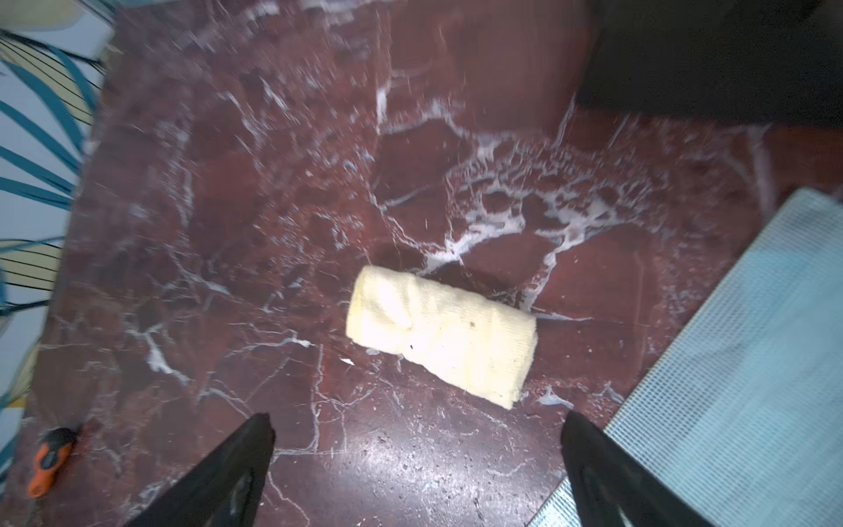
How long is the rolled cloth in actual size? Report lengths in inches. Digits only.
5.8

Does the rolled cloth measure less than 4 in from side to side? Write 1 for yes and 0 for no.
1

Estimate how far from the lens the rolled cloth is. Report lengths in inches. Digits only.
8.9

